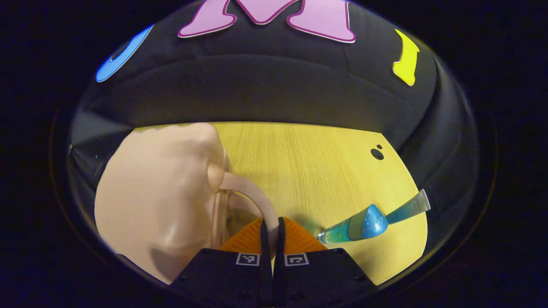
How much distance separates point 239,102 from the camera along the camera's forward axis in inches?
12.87

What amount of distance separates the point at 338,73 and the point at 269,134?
0.28 meters

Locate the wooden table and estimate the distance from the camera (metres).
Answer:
[309,162], 0.343 metres

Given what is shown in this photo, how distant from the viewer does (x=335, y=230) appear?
15.3 cm

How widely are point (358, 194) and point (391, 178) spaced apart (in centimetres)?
16.6

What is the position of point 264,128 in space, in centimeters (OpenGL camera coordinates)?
(-3.9, 10.1, -42.5)

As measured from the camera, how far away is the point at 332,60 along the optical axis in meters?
0.22

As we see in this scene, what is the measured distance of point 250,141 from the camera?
0.38 metres

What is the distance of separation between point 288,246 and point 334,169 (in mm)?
287

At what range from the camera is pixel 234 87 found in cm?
27.8

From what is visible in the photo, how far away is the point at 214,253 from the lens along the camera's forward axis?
0.06 meters

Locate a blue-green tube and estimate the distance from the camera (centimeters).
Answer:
(364, 224), 9.9 centimeters

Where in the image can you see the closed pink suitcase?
[159,201]

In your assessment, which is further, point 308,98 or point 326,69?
point 308,98

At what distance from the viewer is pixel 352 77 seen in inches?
9.97

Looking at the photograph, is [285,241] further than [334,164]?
No

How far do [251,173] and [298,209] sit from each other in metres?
0.13

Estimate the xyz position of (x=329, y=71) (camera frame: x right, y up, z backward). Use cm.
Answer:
(12.2, 22.5, -24.4)

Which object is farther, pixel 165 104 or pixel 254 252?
pixel 165 104

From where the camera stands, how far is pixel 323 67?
237mm
